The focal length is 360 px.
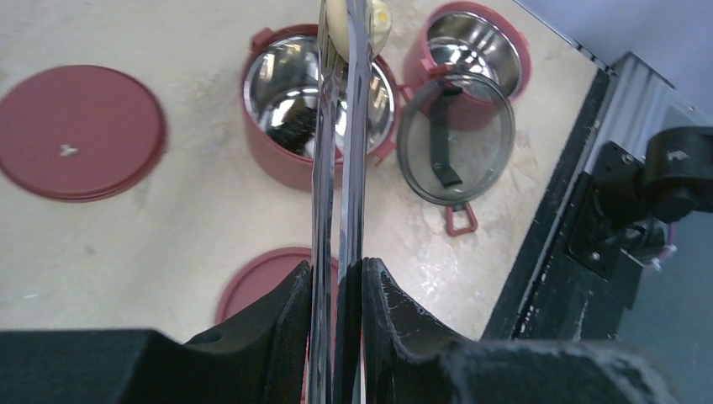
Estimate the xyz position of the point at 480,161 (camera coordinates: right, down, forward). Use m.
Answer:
(0.149, -0.053, 0.454)

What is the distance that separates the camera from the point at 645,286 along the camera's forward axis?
1.546 feet

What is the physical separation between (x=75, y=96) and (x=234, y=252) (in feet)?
0.707

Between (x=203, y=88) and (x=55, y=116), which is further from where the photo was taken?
(x=203, y=88)

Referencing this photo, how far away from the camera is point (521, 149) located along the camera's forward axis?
0.493 meters

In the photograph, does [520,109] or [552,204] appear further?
[520,109]

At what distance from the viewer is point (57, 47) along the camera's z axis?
36.9cm

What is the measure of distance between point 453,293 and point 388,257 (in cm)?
8.4

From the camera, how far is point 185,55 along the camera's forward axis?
403 millimetres

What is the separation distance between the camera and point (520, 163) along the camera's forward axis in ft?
1.593

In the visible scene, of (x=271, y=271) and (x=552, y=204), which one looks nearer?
(x=271, y=271)

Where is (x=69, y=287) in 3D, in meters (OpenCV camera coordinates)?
(-0.254, 0.073, 0.312)

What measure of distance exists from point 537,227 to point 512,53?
0.227 m

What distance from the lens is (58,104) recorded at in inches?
13.47

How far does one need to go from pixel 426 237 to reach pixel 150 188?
29.3cm

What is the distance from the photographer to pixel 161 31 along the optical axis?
1.326 ft

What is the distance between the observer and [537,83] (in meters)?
0.539
